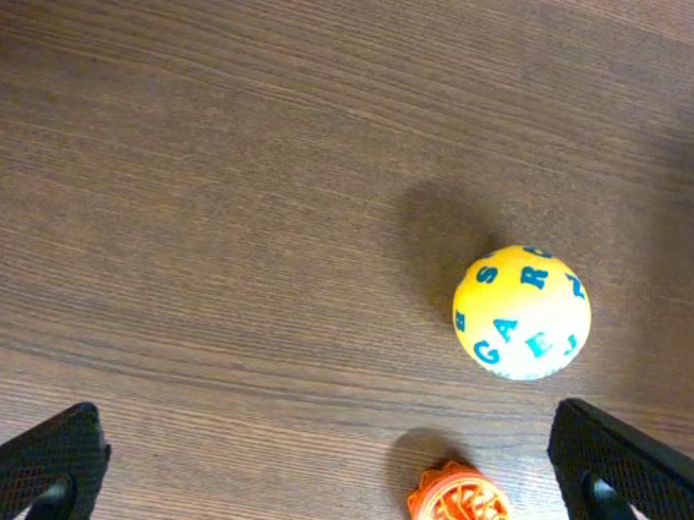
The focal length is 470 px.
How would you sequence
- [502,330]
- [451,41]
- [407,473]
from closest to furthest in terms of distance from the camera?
[502,330], [407,473], [451,41]

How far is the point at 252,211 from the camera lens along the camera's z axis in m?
0.258

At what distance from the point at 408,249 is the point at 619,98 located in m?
0.170

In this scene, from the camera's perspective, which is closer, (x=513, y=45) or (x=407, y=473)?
(x=407, y=473)

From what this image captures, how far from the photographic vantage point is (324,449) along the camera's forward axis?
256 millimetres

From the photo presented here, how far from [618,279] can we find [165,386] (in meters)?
0.272

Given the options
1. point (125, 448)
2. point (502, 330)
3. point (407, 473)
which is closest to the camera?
point (502, 330)

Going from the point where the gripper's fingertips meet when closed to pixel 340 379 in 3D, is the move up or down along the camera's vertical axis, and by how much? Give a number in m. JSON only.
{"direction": "down", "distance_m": 0.032}

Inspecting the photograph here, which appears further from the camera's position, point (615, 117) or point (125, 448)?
point (615, 117)

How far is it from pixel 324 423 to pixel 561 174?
20.5 cm

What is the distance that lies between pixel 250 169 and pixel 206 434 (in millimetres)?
145

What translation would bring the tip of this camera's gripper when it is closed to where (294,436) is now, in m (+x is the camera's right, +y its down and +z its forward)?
(-0.025, 0.062, 0.159)

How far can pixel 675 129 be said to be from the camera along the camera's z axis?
0.305 m

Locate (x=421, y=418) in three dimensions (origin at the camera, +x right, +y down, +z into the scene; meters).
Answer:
(0.042, 0.089, 0.266)

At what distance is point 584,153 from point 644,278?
0.085m

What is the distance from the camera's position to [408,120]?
0.907 feet

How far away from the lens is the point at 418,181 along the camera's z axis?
275 millimetres

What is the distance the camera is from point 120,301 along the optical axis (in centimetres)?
24.4

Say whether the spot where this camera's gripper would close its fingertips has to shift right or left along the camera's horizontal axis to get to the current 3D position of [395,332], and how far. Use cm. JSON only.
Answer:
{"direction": "right", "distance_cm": 3.1}

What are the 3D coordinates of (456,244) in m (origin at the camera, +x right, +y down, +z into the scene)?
(0.063, -0.009, 0.276)

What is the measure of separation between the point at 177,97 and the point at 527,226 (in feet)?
0.705

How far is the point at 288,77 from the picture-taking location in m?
0.267

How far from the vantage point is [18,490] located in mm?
68

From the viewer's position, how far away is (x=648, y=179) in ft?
0.981

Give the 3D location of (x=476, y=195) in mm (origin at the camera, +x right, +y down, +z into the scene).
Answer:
(76, -38, 280)

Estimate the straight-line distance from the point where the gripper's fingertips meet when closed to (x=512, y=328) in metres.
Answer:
0.142

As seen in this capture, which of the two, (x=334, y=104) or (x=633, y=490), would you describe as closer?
(x=633, y=490)
